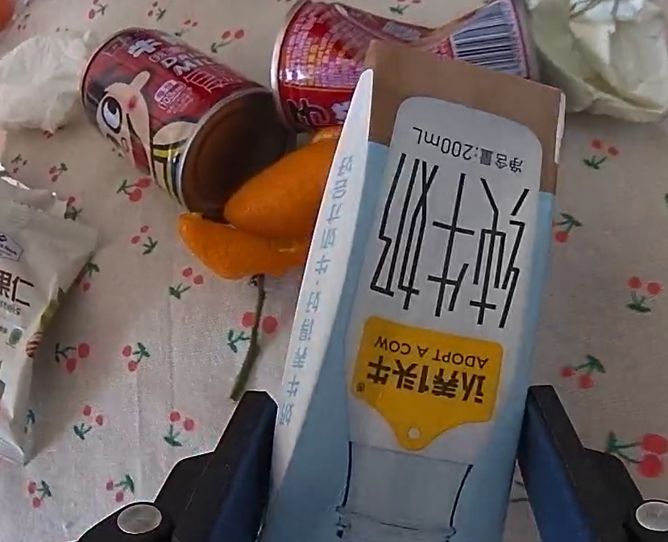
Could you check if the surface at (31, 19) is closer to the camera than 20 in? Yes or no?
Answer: Yes.
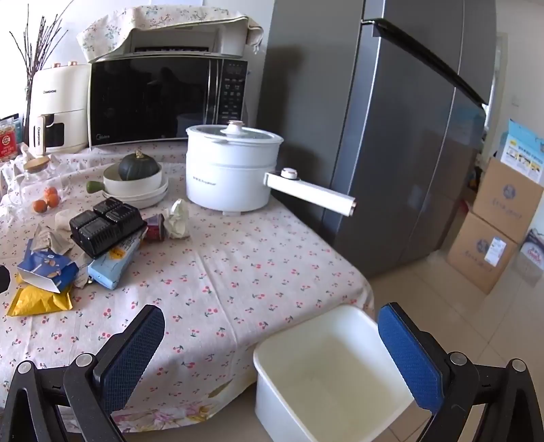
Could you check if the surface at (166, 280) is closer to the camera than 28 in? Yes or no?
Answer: Yes.
